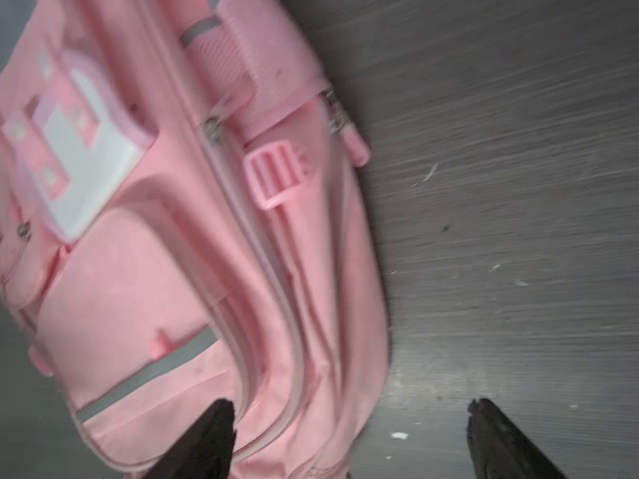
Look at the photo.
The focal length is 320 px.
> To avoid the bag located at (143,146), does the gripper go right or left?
right
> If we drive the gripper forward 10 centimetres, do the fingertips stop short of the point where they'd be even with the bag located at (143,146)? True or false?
true
